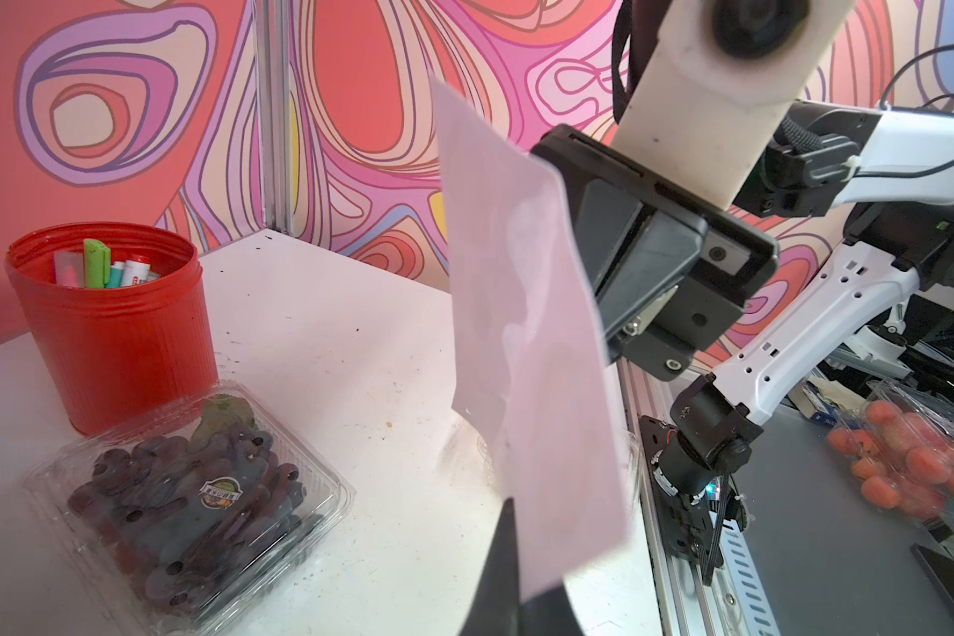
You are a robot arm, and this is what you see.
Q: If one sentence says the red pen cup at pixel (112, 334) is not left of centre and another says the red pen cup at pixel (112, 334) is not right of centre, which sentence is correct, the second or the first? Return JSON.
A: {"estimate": "the second"}
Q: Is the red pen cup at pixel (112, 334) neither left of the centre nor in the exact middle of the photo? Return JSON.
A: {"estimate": "no"}
